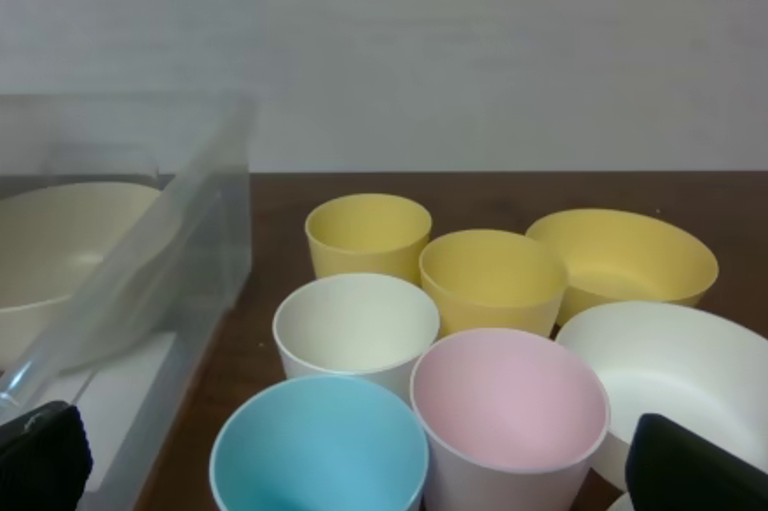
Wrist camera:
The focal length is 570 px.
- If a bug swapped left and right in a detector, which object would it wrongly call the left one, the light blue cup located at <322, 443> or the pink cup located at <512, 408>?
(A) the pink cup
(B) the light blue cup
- A
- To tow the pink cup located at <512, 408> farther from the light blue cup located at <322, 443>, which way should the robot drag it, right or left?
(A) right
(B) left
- A
